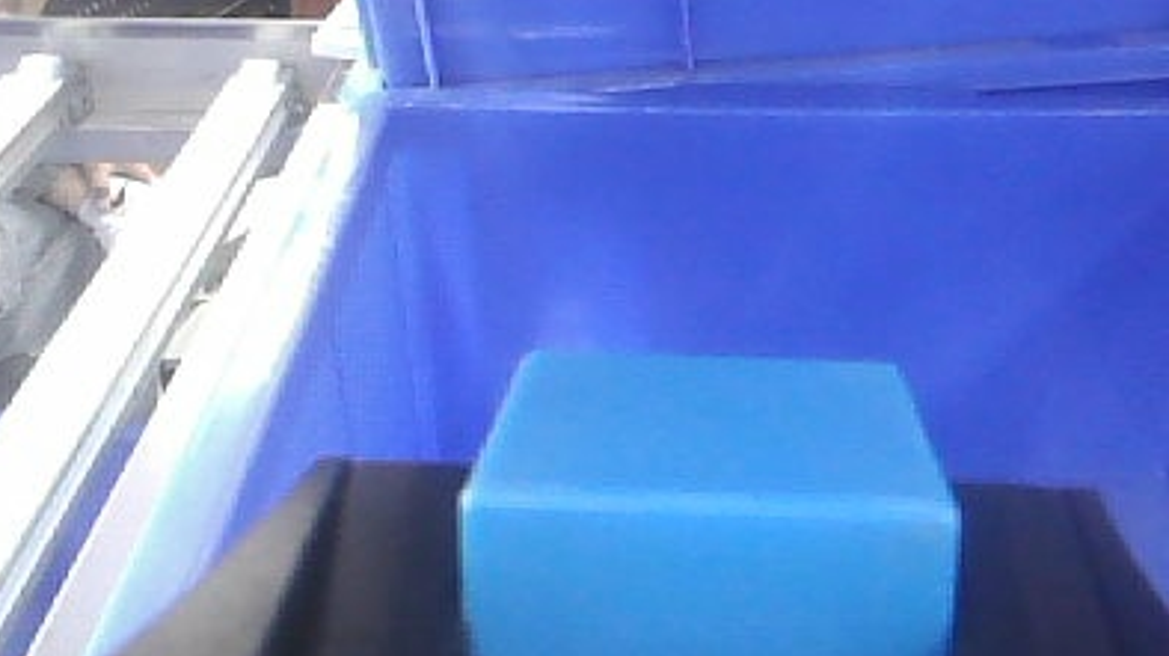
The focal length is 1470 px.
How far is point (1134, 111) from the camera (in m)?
0.556
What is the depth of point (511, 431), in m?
0.115
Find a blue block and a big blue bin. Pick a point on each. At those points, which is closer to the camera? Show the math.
Blue block: pixel (707, 544), depth ≈ 10.2 cm
Big blue bin: pixel (1134, 298), depth ≈ 59.2 cm
Comparison: 10.2 < 59.2
Answer: blue block
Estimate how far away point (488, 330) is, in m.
0.601
